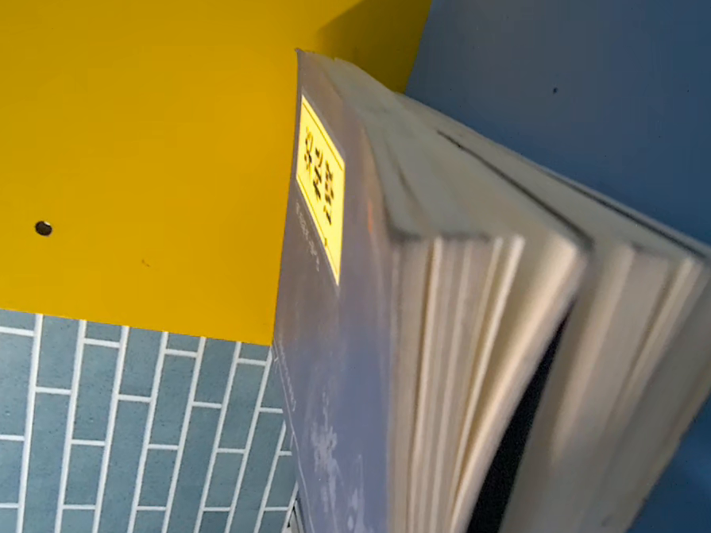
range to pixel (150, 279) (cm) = 24
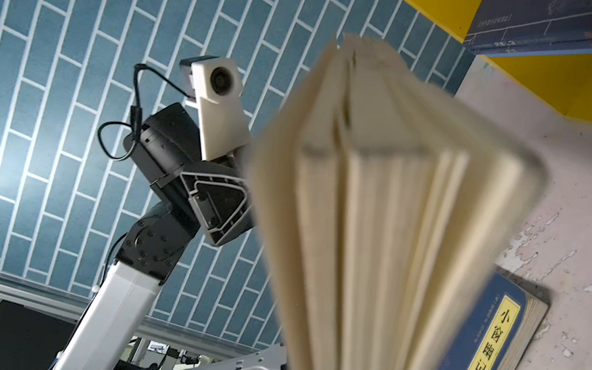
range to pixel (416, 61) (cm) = 66
